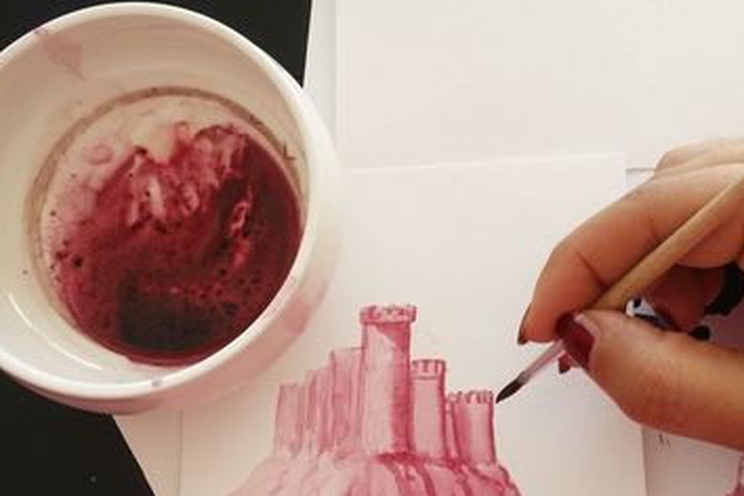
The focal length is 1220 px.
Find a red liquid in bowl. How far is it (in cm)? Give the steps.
Pixel: (171, 236)
Endpoints: (66, 307), (280, 162)
Apparent size = sqrt((280 - 66)^2 + (307 - 162)^2) = 258 px
Physical size ≈ 6.8 cm
Depth = focal length * physical size / apparent size = 1220 * 6.8 / 258 = 32.2 cm
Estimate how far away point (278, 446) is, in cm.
32.7
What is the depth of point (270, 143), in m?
0.314
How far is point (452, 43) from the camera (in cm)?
34.3
